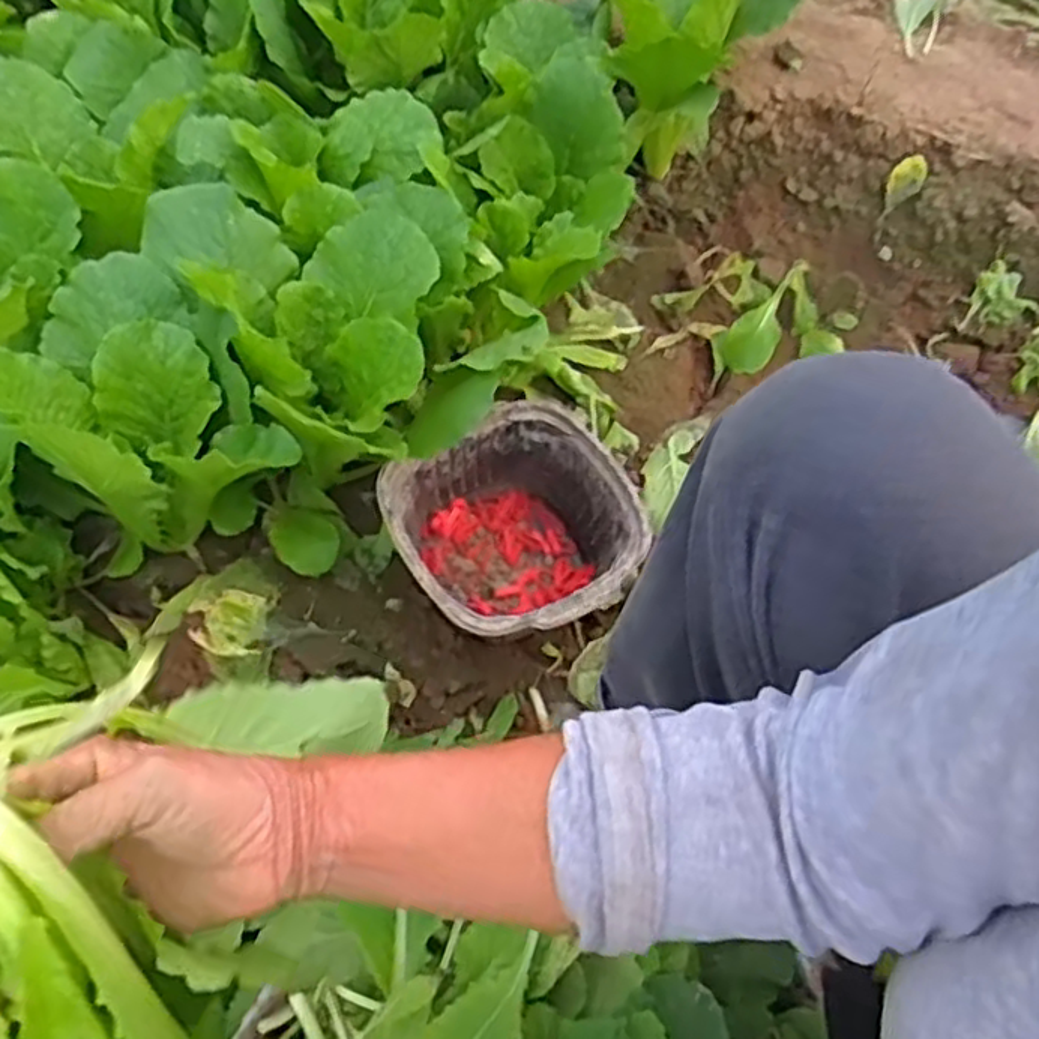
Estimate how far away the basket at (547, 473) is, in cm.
77.1
